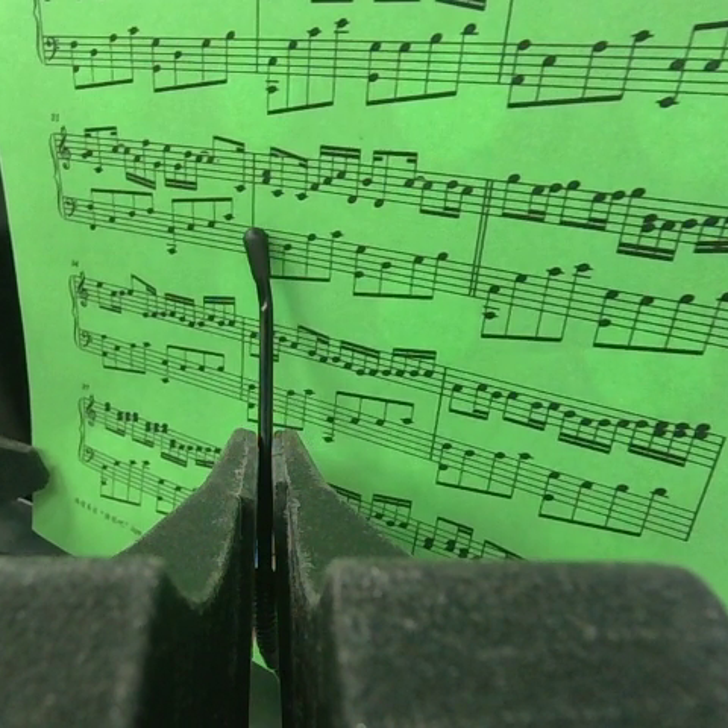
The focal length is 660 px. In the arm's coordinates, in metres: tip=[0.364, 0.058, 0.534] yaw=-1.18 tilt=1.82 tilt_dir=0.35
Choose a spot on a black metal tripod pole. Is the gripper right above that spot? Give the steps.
Black metal tripod pole: at (254, 238)
Spot straight below the gripper: (266, 442)
Error right in the picture ≈ 0.003 m
Error up in the picture ≈ 0.031 m
Picture right, in the arm's axes = (cos(yaw), sin(yaw)) = (cos(-1.18), sin(-1.18)) = (0.381, -0.925)
Picture up, in the arm's axes = (-sin(yaw), cos(yaw)) = (0.925, 0.381)
Move = error right × picture right + error up × picture up = 0.003 × (0.381, -0.925) + 0.031 × (0.925, 0.381) = (0.030, 0.009) m
Target = tip + move = (0.364, 0.058) + (0.030, 0.009) = (0.394, 0.067) m
Length of the move = √(0.030² + 0.009²) = 0.031 m
Lined up (within 0.02 m)? 0.031 ≥ 0.02, so no
